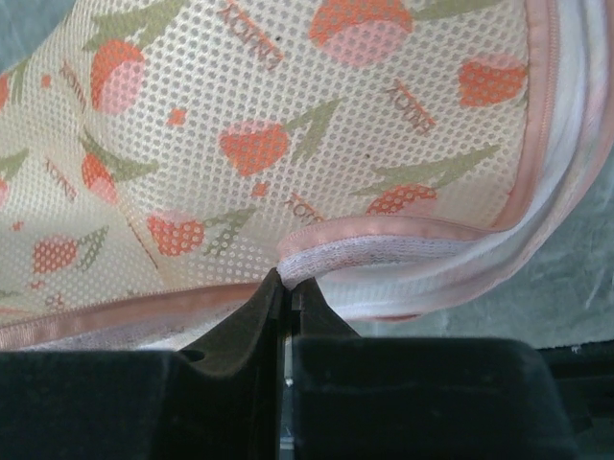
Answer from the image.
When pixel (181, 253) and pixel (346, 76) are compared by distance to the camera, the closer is pixel (346, 76).
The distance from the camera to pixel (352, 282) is 17 centimeters.
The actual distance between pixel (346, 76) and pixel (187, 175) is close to 7 centimeters.
